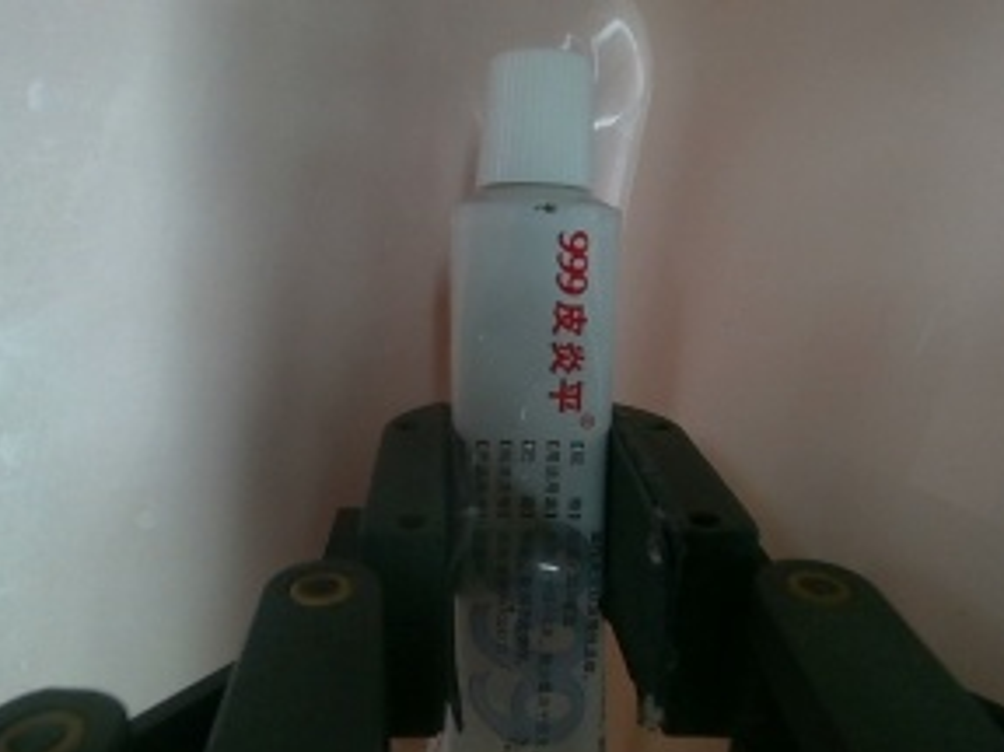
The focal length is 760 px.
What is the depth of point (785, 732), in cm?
6.5
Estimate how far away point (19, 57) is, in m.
0.103
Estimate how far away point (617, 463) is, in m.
0.095
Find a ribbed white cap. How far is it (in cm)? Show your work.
Location: (540, 96)
Endpoints: (535, 181), (539, 49)
Size in the image = sqrt((539 - 535)**2 + (181 - 49)**2) = 132 px
True size ~ 1.6 cm
Depth = focal length * true size / size in the image = 760 * 1.6 / 132 = 9.2 cm
